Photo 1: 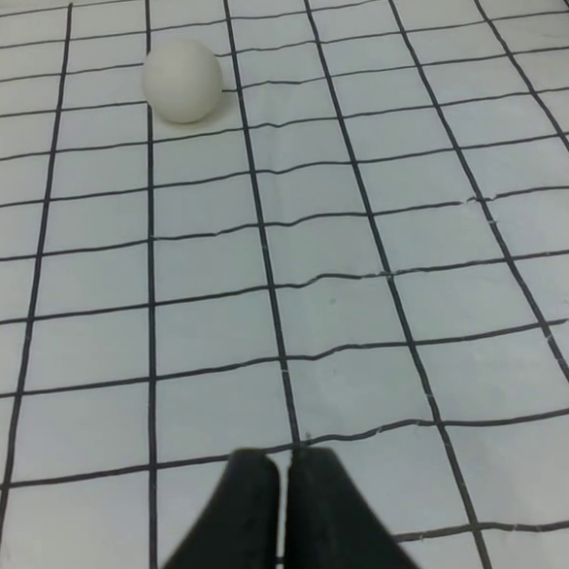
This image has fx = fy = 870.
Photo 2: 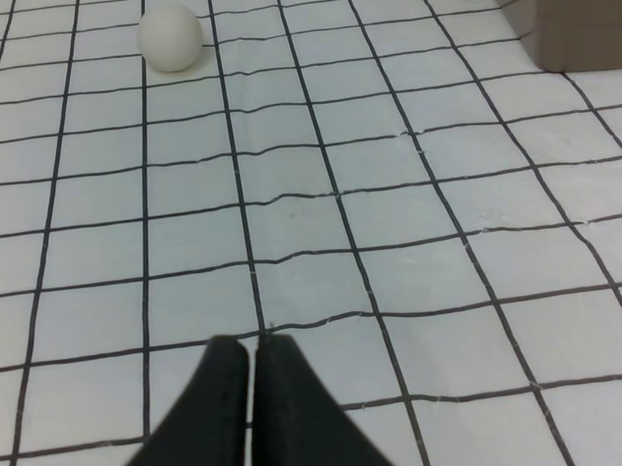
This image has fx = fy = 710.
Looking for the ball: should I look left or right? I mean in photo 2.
left
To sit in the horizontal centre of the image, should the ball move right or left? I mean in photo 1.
right
